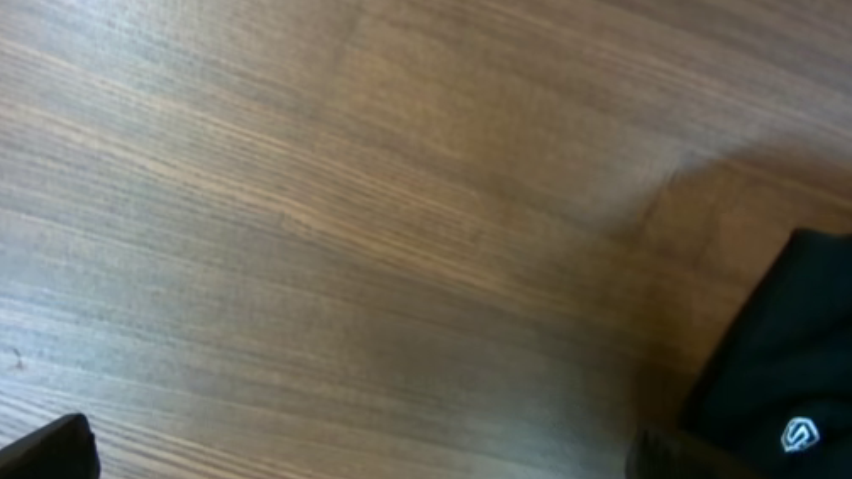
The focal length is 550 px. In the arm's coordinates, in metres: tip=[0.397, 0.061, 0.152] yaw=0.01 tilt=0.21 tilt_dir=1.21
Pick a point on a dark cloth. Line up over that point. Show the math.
Dark cloth: pixel (808, 363)
Spot straight below the gripper: (339, 230)
Error right in the image ≈ 0.220 m
Error up in the image ≈ -0.059 m
Image right, in the arm's axes = (cos(yaw), sin(yaw)) = (cos(0.01), sin(0.01)) = (1.000, 0.010)
Image up, in the arm's axes = (-sin(yaw), cos(yaw)) = (-0.010, 1.000)
Move = error right * image right + error up * image up = 0.220 * (1.000, 0.010) + (-0.059) * (-0.010, 1.000) = (0.221, -0.057) m
Target = tip + move = (0.397, 0.061) + (0.221, -0.057) = (0.618, 0.004) m
Length of the move = sqrt(0.221^2 + (-0.057)^2) = 0.228 m
Lined up before the move (within 0.02 m)? 0.228 >= 0.02, so no
